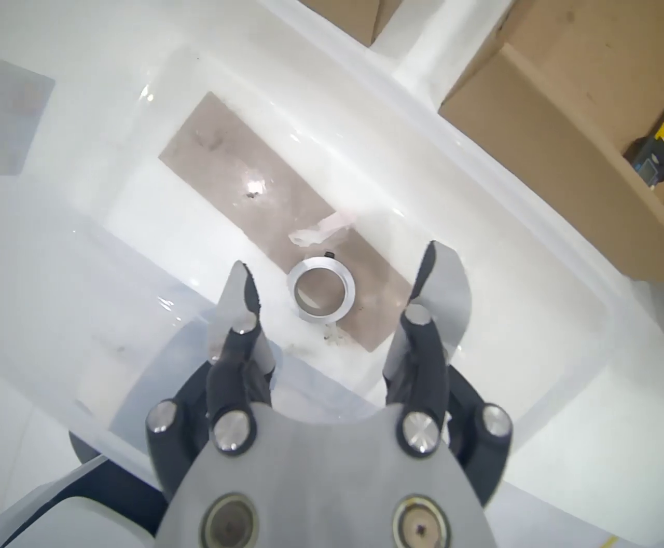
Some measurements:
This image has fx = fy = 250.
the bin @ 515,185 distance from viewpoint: 0.175 m
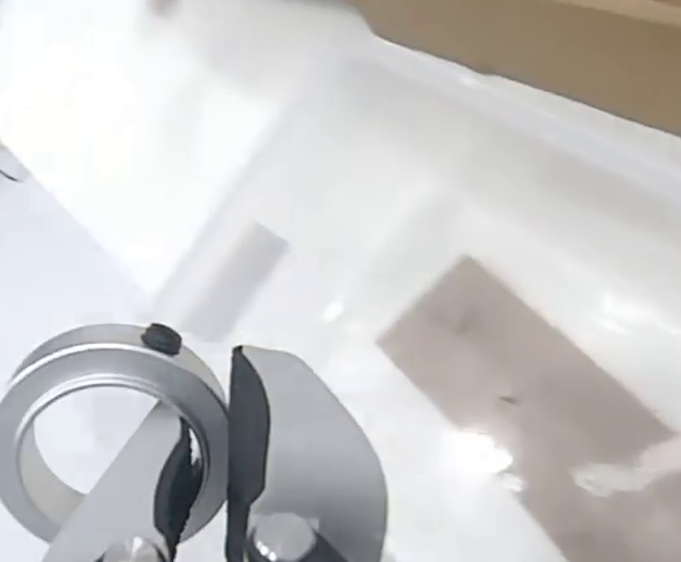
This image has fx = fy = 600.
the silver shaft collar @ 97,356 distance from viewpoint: 0.113 m
